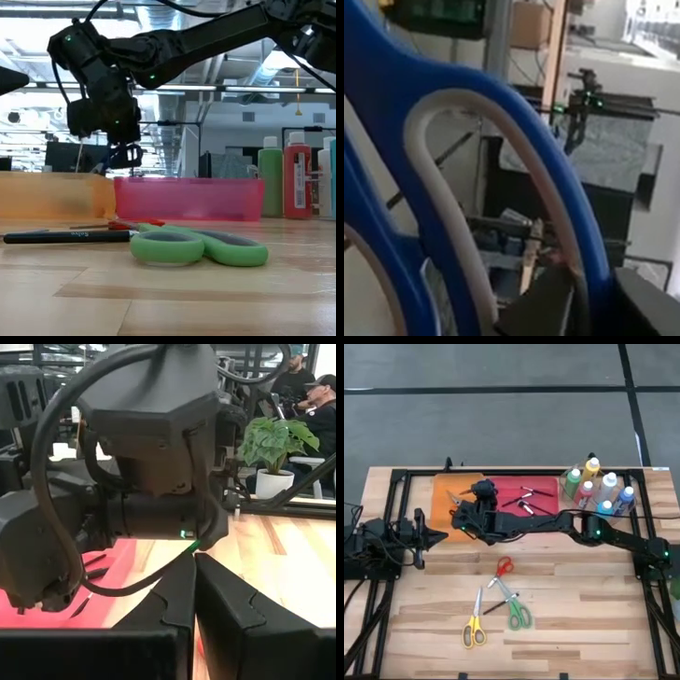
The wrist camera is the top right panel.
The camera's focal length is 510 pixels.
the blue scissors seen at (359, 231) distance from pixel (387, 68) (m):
0.03
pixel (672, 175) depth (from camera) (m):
4.23
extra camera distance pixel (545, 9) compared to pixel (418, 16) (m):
0.71
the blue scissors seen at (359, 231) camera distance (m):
0.10
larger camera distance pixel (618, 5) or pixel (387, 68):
pixel (618, 5)
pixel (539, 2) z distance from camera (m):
3.33
